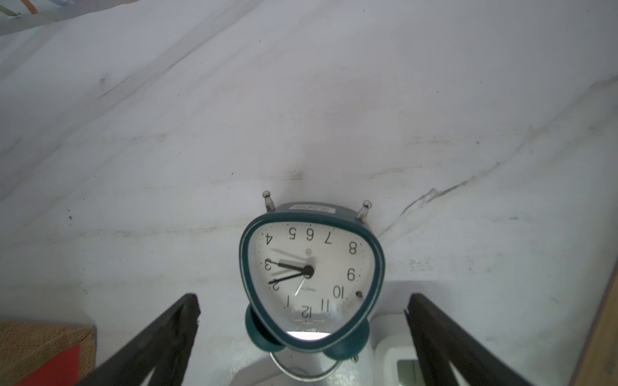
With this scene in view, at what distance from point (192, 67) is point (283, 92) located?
0.09m

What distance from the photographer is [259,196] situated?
0.18 metres

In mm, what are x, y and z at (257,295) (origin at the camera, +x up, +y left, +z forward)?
(-63, 27, 131)

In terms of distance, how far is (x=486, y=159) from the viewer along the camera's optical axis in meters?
0.16

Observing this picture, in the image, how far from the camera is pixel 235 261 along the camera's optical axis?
0.18 m

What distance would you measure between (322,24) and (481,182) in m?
0.17

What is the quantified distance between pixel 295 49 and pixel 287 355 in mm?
241

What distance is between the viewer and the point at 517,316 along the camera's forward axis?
15.3 cm

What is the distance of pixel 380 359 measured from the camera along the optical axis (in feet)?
0.46

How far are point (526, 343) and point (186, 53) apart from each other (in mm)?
351

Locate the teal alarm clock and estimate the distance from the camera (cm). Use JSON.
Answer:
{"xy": [311, 278], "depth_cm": 13.2}

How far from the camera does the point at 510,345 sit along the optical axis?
153 mm

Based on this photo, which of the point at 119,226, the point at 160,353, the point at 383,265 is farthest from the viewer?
the point at 119,226

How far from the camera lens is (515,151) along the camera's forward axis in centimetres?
15.9

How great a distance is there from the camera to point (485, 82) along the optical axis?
0.542ft

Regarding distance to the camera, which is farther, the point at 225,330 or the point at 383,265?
the point at 225,330

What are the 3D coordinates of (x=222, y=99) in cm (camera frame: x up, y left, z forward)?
(7.2, 7.1, 19.6)

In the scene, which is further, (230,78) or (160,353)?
(230,78)
